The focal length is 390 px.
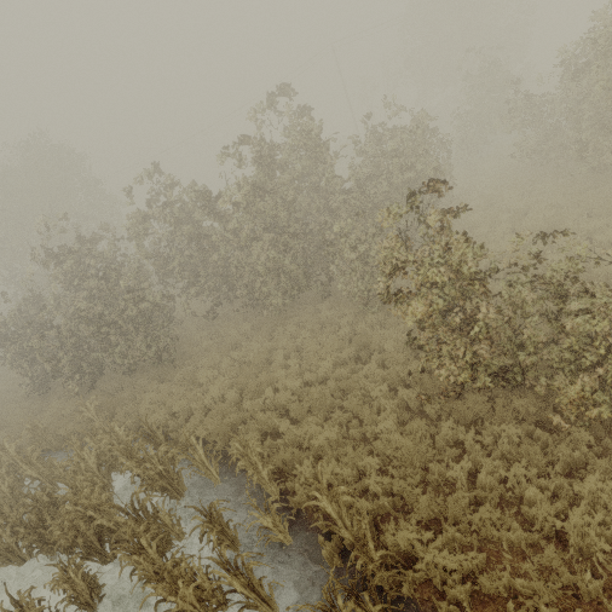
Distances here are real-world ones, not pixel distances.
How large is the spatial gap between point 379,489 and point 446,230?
479cm

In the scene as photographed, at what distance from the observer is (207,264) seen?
1761 centimetres

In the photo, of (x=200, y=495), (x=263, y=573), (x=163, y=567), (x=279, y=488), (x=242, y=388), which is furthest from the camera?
(x=242, y=388)

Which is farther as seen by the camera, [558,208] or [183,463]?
[558,208]

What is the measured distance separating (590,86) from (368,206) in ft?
27.4

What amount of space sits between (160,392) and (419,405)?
9.50m

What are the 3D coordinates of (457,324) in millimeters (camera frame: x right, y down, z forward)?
(2660, 346, 7061)

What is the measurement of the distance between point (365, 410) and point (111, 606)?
6599mm

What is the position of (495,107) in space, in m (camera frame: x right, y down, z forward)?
(11.02, -11.67, 24.03)

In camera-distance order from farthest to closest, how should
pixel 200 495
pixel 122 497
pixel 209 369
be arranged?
pixel 209 369 → pixel 122 497 → pixel 200 495

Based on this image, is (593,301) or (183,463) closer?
(593,301)

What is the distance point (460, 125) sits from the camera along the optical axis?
24064 millimetres

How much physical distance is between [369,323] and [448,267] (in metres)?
6.32

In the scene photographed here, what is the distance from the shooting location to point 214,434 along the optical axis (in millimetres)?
10295

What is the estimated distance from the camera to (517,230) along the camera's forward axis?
14.9 metres

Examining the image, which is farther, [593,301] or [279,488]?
[279,488]

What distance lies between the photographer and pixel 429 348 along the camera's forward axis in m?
7.58

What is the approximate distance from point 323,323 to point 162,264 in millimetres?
7835

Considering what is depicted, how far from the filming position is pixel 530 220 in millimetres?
15013

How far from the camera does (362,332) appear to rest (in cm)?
1213

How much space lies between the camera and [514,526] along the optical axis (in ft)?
18.9

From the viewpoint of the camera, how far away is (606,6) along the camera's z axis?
1330 cm

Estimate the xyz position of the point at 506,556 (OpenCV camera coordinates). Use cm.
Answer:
(283, 358, 561)
